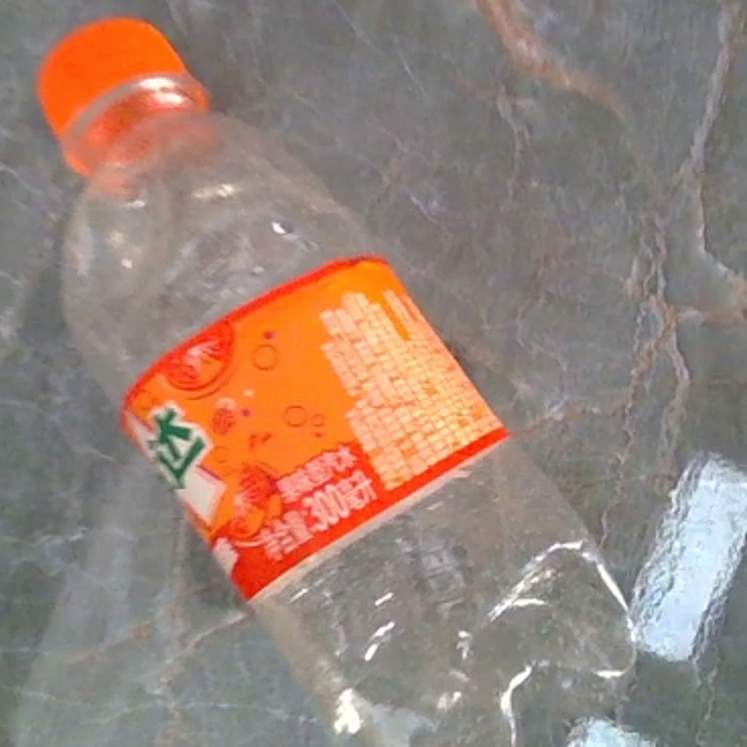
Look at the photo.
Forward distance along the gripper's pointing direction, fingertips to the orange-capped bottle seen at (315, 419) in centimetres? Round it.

4 cm

